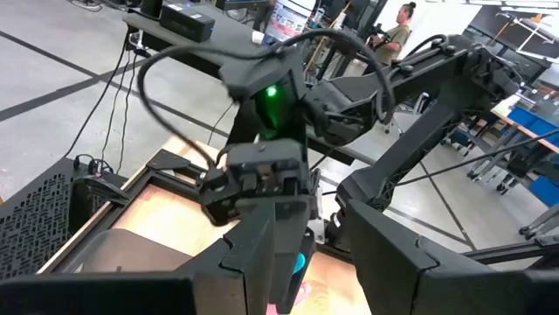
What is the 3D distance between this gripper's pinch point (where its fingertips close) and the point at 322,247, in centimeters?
44.2

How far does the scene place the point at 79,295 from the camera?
0.036m

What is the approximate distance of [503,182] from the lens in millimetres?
3570

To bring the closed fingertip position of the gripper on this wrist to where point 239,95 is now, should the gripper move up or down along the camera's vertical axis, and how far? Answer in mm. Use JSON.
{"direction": "up", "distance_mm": 71}

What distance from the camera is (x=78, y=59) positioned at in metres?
2.217

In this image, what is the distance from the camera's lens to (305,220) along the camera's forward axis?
0.210 m

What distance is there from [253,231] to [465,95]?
0.417 m

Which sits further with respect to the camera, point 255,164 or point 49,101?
point 49,101

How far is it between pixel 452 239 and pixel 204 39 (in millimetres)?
2513

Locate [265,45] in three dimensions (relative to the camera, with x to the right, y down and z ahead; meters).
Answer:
(-0.053, -0.364, 0.897)

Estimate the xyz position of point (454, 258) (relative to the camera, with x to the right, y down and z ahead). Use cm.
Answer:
(3.8, 2.2, 6.2)

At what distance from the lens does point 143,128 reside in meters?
1.921

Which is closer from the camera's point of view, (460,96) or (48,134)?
(460,96)

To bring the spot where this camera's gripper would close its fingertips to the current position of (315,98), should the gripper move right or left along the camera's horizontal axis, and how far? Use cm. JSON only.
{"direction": "right", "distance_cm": 2.4}

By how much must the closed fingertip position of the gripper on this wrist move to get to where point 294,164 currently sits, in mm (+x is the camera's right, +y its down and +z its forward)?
(-1, -16, 88)

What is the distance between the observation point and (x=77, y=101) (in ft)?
5.949

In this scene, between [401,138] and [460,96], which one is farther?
[401,138]

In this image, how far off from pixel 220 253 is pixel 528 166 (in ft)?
14.541

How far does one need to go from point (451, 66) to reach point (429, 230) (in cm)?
237.1

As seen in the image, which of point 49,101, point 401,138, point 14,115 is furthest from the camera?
point 49,101

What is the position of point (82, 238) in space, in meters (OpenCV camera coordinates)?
(-0.245, 0.095, 0.344)

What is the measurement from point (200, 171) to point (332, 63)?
3088 mm

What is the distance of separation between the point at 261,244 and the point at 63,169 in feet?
2.864

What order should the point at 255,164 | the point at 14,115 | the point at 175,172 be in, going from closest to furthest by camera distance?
the point at 255,164, the point at 175,172, the point at 14,115

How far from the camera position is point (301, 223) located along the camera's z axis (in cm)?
20.7

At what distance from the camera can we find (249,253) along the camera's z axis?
6.7 centimetres

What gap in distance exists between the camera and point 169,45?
2.332 ft
